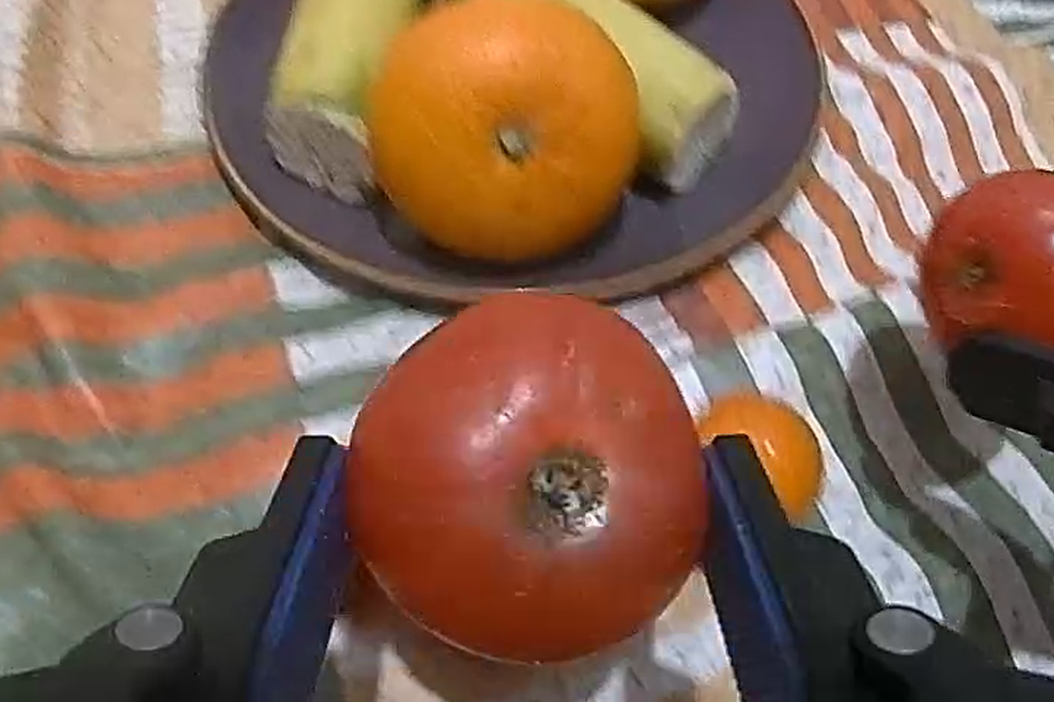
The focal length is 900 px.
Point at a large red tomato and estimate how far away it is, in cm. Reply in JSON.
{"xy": [524, 473], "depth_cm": 9.7}
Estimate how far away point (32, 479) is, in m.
0.18
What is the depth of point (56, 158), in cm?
23.0
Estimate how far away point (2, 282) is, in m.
0.20
